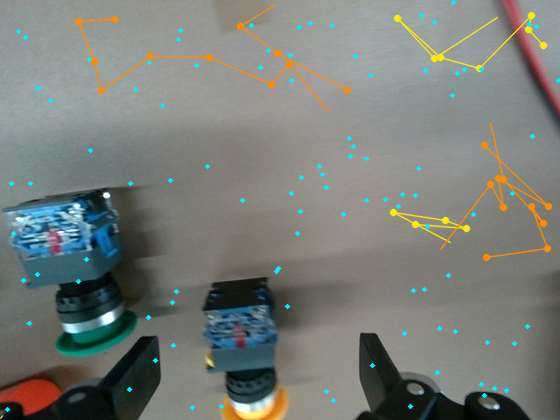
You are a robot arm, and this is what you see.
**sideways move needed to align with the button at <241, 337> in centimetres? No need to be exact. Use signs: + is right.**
-1

